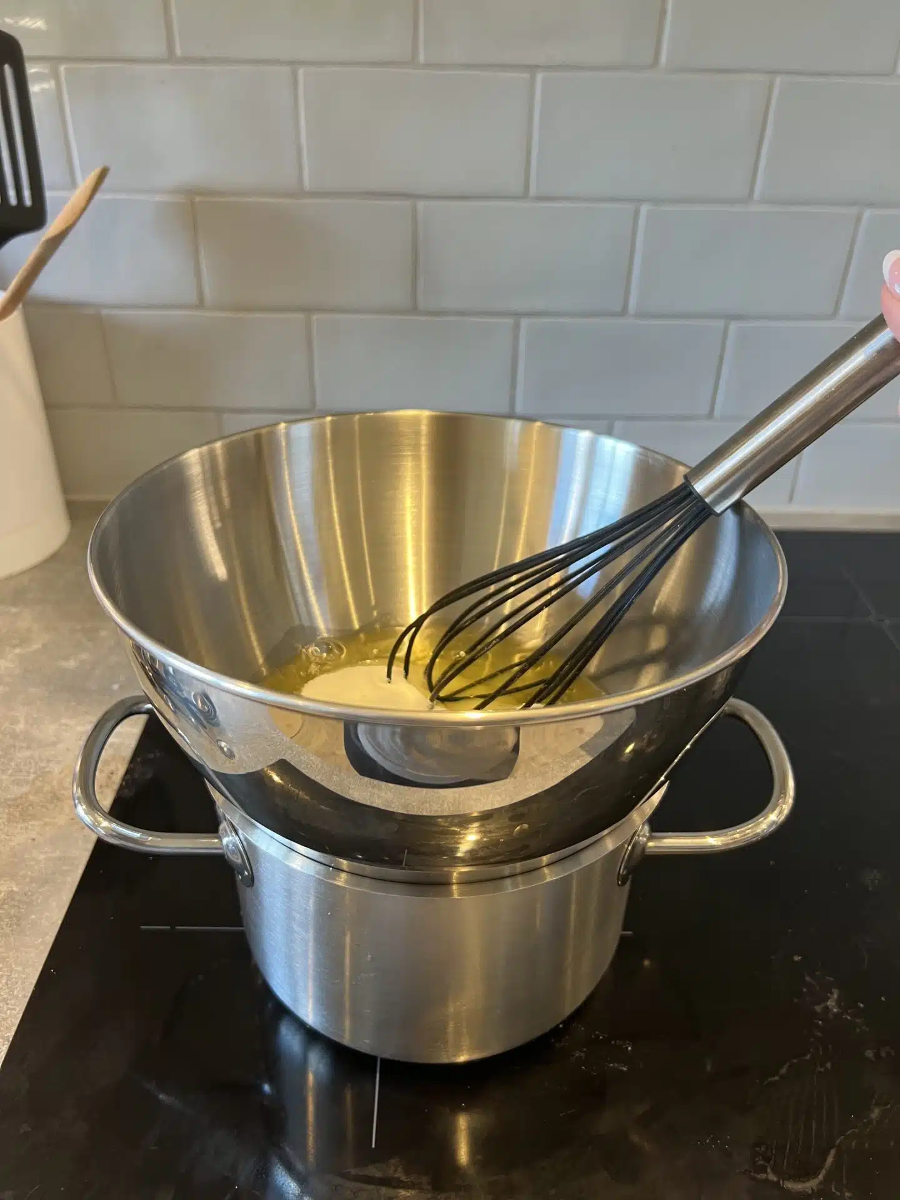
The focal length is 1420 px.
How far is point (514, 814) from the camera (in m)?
0.477
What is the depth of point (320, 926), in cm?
52.6
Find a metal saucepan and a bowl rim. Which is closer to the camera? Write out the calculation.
Metal saucepan: pixel (434, 931), depth ≈ 51.3 cm
Bowl rim: pixel (432, 717), depth ≈ 43.1 cm
Comparison: 43.1 < 51.3
Closer: bowl rim
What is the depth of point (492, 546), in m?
0.689
